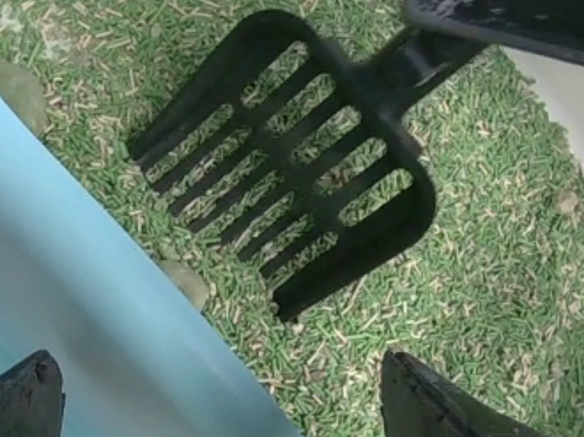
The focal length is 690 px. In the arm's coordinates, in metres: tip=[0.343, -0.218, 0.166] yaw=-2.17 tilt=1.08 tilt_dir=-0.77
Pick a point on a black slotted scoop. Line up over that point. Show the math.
Black slotted scoop: at (282, 138)
Going straight down, the gripper lands at: (222, 371)
Gap right in the picture: about 0.054 m
Gap up in the picture: about 0.098 m
Picture right, in the arm's axes = (cos(yaw), sin(yaw)) = (cos(-2.17), sin(-2.17)) = (-0.564, -0.826)
Picture up, in the arm's axes = (-sin(yaw), cos(yaw)) = (0.826, -0.564)
Move = gap right * picture right + gap up * picture up = 0.054 * (-0.564, -0.826) + 0.098 * (0.826, -0.564) = (0.050, -0.100) m
Goal = tip + move = (0.343, -0.218) + (0.050, -0.100) = (0.393, -0.318) m
Length of the move = sqrt(0.050^2 + (-0.100)^2) = 0.112 m
Lined up before the move (within 0.02 m)? 0.112 >= 0.02, so no
